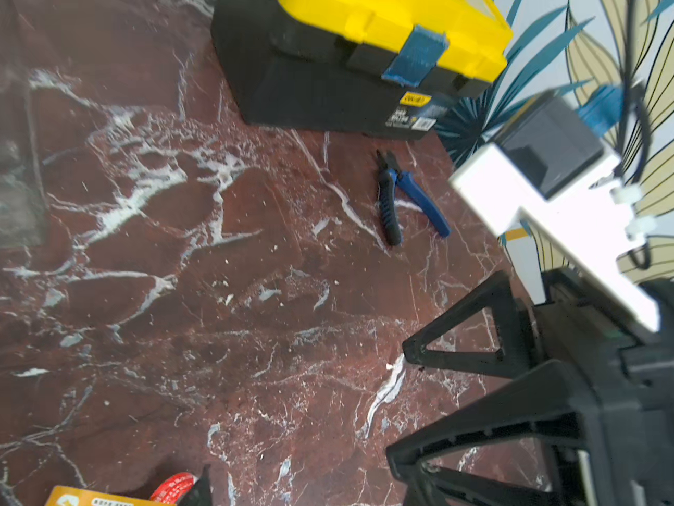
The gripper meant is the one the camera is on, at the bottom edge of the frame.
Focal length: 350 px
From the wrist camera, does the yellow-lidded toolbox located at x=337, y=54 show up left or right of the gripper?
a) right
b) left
a) right
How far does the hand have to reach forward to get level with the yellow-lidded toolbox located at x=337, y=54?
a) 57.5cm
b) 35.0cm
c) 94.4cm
b) 35.0cm
